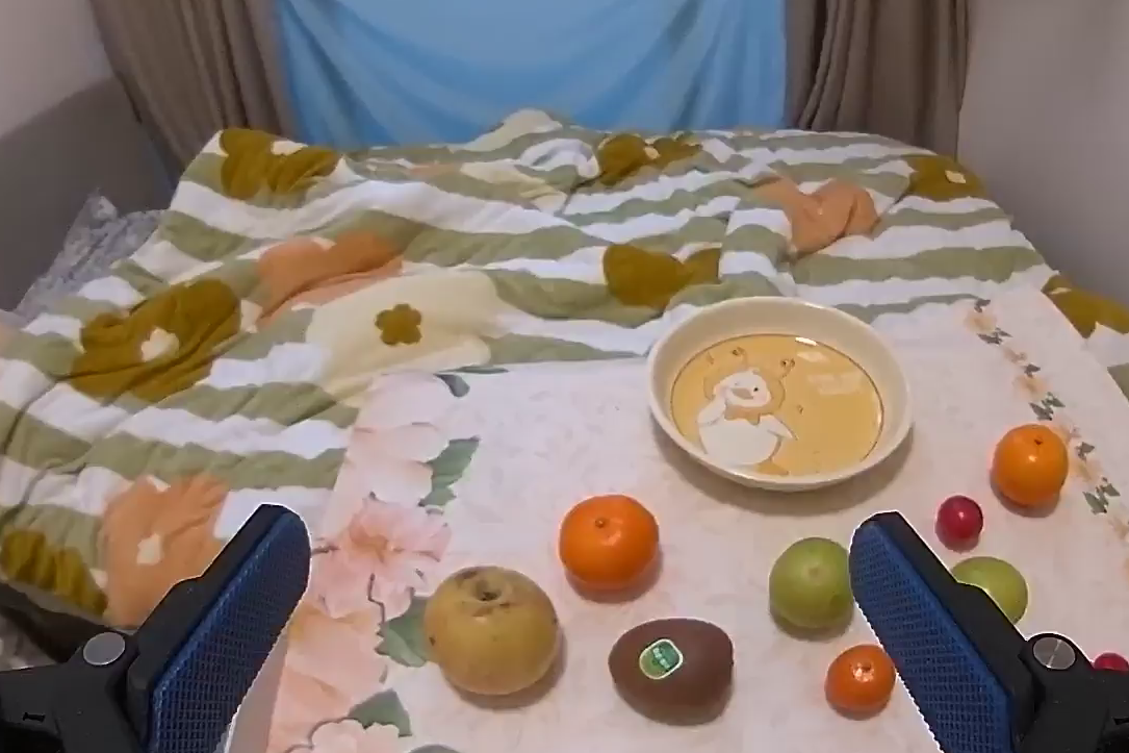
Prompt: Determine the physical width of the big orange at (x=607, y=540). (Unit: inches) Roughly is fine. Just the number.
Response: 2

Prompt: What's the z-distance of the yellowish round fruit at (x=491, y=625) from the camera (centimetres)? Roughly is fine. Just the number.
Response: 29

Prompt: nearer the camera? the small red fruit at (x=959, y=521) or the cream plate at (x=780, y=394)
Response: small red fruit

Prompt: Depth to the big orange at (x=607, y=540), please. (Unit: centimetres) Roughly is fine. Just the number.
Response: 35

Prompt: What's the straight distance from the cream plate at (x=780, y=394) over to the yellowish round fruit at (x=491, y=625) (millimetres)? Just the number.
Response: 288

